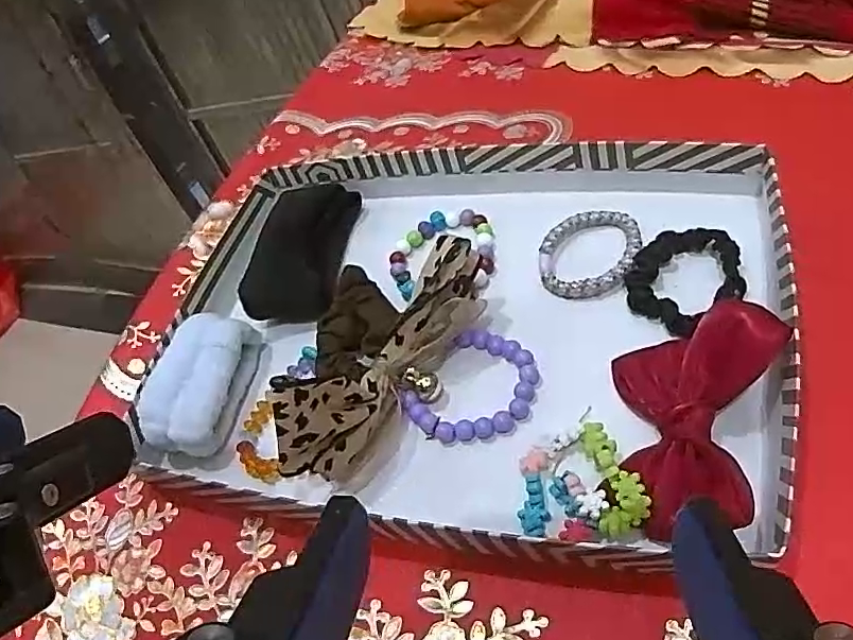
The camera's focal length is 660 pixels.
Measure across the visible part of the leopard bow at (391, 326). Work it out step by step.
True size ≈ 13.4 cm
Edges: (280, 466), (461, 239)
Size in pixels = sqrt((461 - 280)^2 + (466 - 239)^2) = 290 px
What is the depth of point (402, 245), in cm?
38.2
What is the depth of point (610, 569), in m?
0.254
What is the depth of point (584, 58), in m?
0.484
